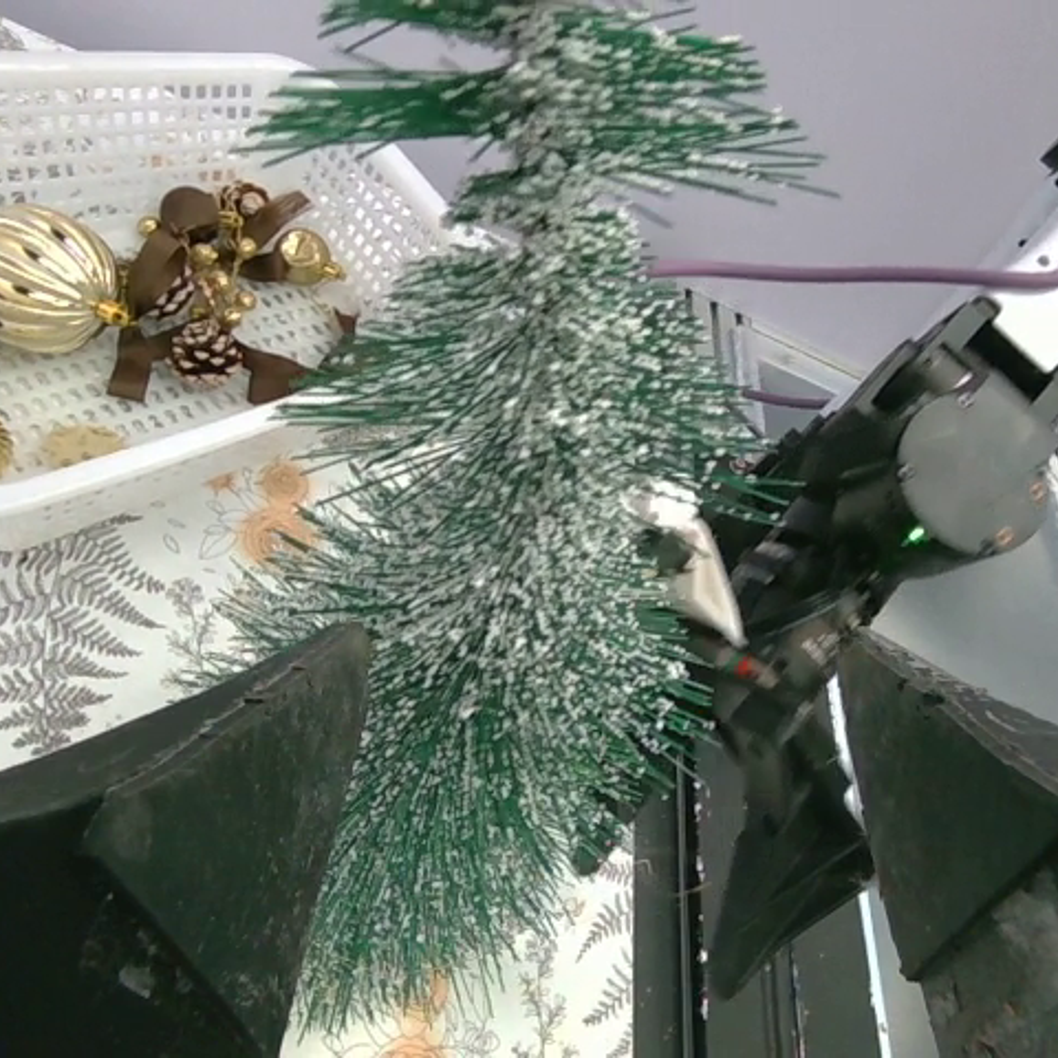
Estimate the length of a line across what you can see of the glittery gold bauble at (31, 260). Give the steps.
Physical size ≈ 7.5 cm
Edge pixels: (18, 206), (55, 353)
Size in the image = √((55 − 18)² + (353 − 206)²) = 152 px
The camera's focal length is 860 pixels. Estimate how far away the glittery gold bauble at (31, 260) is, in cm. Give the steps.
Depth = focal length × physical size / size in the image = 860 × 7.5 / 152 = 42.4 cm
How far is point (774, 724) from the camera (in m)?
0.27
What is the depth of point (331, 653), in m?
0.13
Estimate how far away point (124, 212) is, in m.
0.55
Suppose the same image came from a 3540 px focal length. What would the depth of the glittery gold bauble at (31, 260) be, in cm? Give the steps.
Depth = focal length × physical size / size in the image = 3540 × 7.5 / 152 = 174.7 cm
